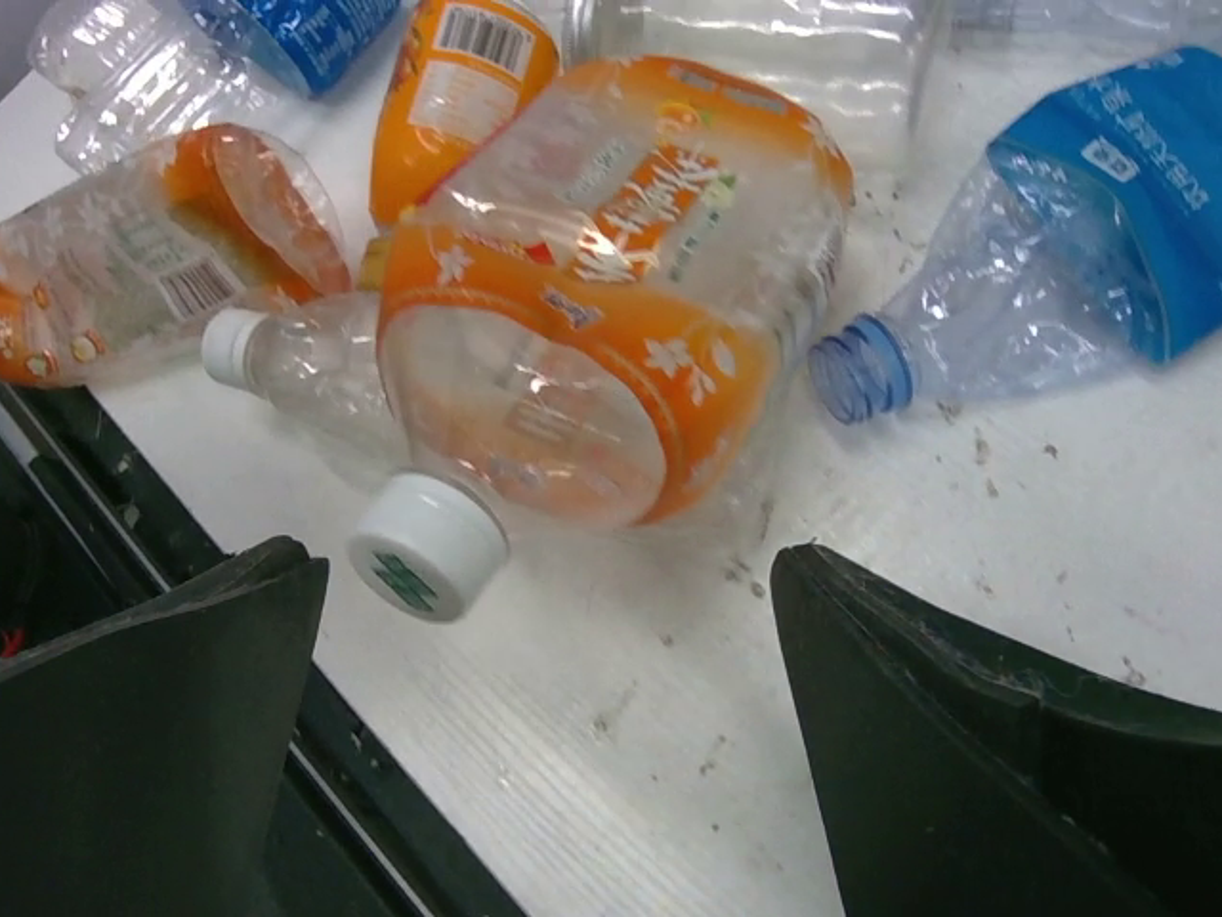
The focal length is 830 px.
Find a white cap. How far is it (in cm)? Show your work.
Location: (428, 549)
Edges: (373, 504), (480, 590)
Apparent size = √((480 − 373)² + (590 − 504)²) = 137 px
True size ≈ 2.9 cm
Distance from the camera = focal length × true size / apparent size = 830 × 2.9 / 137 = 17.6 cm
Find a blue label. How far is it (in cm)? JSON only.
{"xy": [1177, 186], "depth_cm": 24.5}
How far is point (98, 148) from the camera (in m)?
0.343
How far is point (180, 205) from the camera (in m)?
0.302
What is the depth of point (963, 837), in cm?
8.2
